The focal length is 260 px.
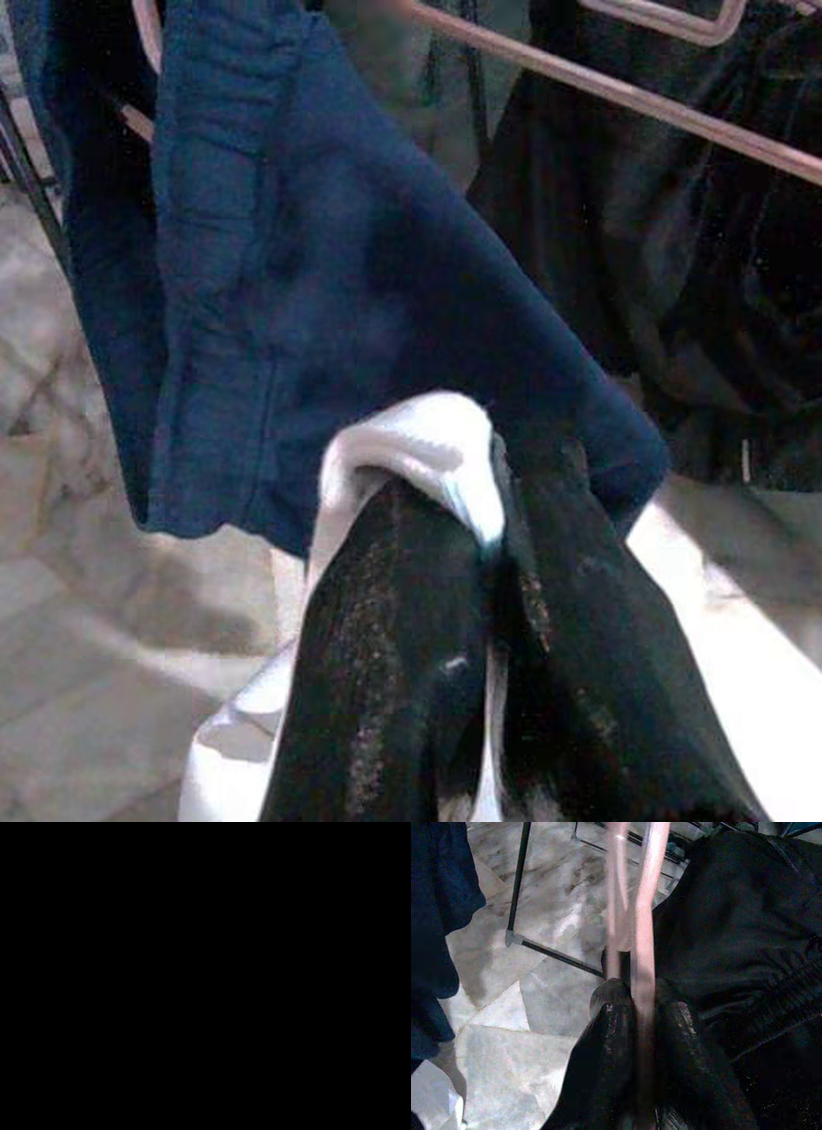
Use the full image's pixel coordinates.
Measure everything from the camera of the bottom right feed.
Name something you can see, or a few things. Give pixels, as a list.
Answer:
- hanger bar (642, 944)

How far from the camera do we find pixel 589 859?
1074 mm

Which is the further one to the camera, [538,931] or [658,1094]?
[538,931]

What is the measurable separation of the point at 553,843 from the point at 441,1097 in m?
0.947

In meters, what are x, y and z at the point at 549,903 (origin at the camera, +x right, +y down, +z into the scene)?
(-0.239, -0.242, 0.928)

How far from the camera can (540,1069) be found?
2.301 feet

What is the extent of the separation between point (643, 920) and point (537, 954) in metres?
0.803

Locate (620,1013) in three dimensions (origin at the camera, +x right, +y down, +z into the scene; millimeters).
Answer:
(1, 11, 67)

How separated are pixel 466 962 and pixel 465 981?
6.0cm

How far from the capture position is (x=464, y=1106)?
0.617 m

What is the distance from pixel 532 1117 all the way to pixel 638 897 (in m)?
0.723

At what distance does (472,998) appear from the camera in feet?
2.395

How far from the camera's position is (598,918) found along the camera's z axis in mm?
961

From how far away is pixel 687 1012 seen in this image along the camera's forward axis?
6.7 centimetres

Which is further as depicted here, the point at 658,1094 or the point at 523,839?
the point at 523,839

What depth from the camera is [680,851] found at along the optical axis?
1146mm

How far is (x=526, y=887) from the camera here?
929 mm
